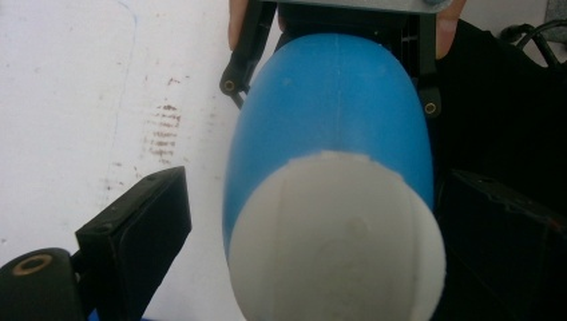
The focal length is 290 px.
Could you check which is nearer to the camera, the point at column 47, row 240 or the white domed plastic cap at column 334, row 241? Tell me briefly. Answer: Going with the white domed plastic cap at column 334, row 241.
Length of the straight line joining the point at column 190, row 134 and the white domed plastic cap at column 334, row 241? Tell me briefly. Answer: Roughly 33.4 cm in a straight line.
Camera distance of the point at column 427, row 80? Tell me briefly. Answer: Its depth is about 11.8 cm.
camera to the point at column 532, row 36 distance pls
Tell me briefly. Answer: Roughly 86.8 cm.
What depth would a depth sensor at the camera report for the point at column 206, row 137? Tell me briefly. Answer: The camera is 35.6 cm from the point at column 206, row 137.
